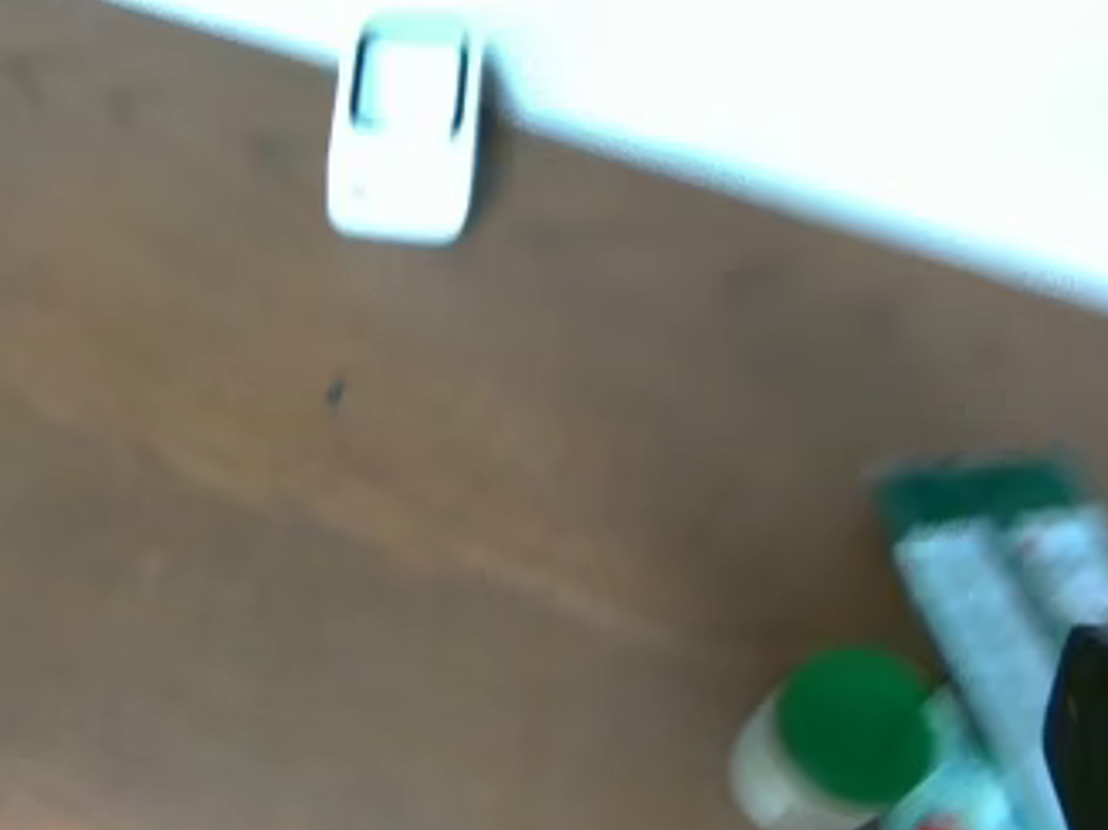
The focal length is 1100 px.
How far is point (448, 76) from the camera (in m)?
0.690
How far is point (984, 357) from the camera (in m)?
0.688
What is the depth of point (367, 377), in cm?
64.6
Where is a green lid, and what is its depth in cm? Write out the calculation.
Location: (855, 730)
Opposite edges: (777, 728), (930, 728)
Size in pixels = 930 - 777 = 153 px
Actual size: about 6.5 cm
Distance from the camera = focal length * actual size / size in pixels = 1100 * 6.5 / 153 = 46.7 cm
